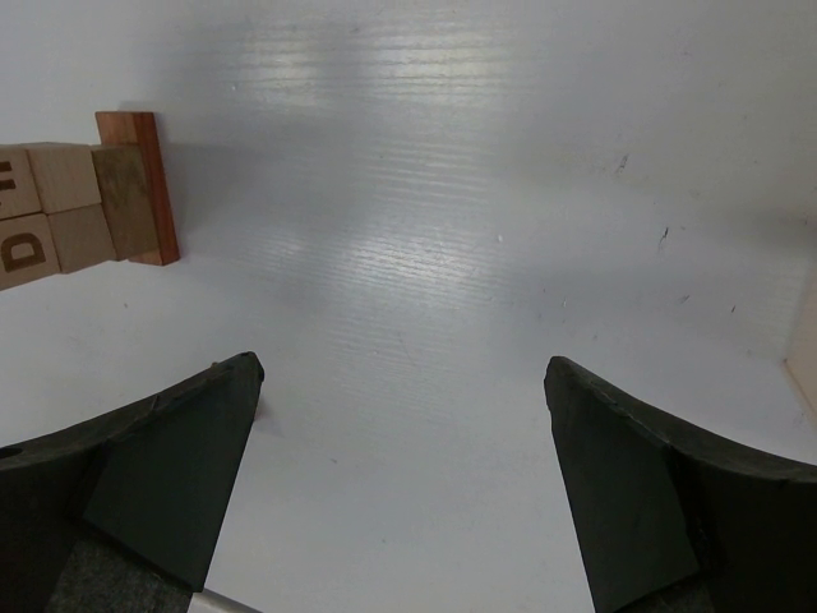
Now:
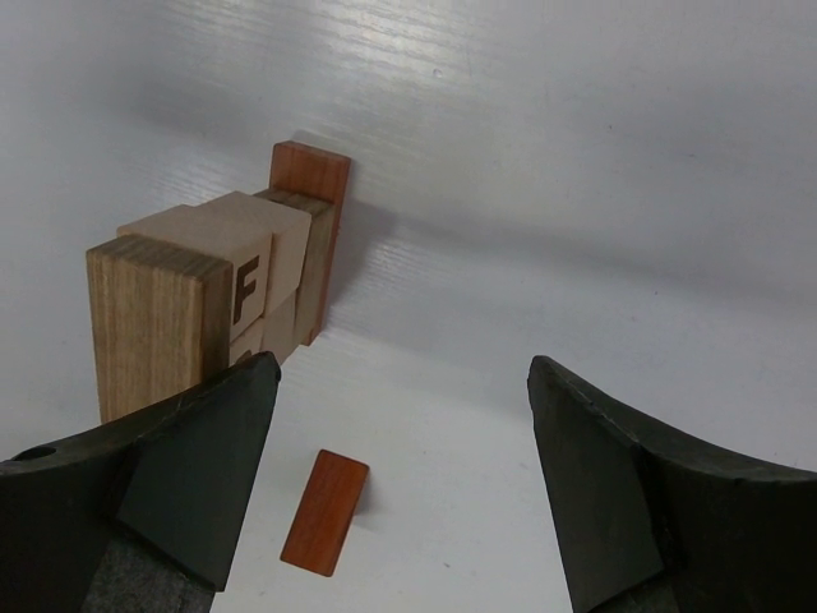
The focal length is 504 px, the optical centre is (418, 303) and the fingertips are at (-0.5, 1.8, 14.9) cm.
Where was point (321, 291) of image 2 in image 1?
[154, 217]
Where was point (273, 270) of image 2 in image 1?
[40, 177]
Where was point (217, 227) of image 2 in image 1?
out of view
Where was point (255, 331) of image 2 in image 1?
[36, 221]
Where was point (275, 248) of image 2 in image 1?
[33, 160]
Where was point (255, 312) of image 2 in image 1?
[28, 207]
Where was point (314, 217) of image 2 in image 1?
[98, 149]
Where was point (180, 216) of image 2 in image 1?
out of view
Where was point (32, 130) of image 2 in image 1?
out of view
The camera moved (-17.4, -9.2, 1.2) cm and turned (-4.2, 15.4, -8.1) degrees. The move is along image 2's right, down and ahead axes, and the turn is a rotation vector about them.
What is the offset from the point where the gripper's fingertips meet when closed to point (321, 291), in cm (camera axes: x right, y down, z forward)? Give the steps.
Same point in image 1: (154, 217)
Lens distortion: small
With the camera's turn undone = (154, 217) rotated by (4.2, -15.4, 8.1) degrees = (-38, 100)
Parallax in x = -38 − 321 = -359 px
Pixels from centre = -38 − 418 = -456 px
Depth = (focal length × move right − pixels from centre × move ahead) ÷ parallax = (504 × (-17.4) − (-456) × 1.2) ÷ (-359) = (-8769.6 − (-547.2)) ÷ (-359) = -8222.4 ÷ (-359) = 22.9 cm
Right of the camera = (x − centre x) × depth ÷ focal length = (321 − 418) × 22.9 ÷ 504 = -4.4 cm
Down from the camera = (y − centre y) × depth ÷ focal length = (291 − 303) × 22.9 ÷ 504 = -0.5 cm
Offset = (right, down, depth) − fingertips = (-4.4, -0.5, 22.9) − (-0.5, 1.8, 14.9) = (-3.9, -2.3, 8.0) cm
Between the fingers? no
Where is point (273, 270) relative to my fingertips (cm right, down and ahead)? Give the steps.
Same point in image 1: (40, 177)
Lens distortion: small
With the camera's turn undone = (40, 177) rotated by (4.2, -15.4, 8.1) degrees = (-216, 9)
Parallax in x = -216 − 273 = -489 px
Pixels from centre = -216 − 418 = -634 px
Depth = (focal length × move right − pixels from centre × move ahead) ÷ parallax = (504 × (-17.4) − (-634) × 1.2) ÷ (-489) = (-8769.6 − (-760.8)) ÷ (-489) = -8008.8 ÷ (-489) = 16.4 cm
Right of the camera = (x − centre x) × depth ÷ focal length = (273 − 418) × 16.4 ÷ 504 = -4.7 cm
Down from the camera = (y − centre y) × depth ÷ focal length = (270 − 303) × 16.4 ÷ 504 = -1.1 cm
Offset = (right, down, depth) − fingertips = (-4.7, -1.1, 16.4) − (-0.5, 1.8, 14.9) = (-4.2, -2.9, 1.5) cm
Between the fingers? no
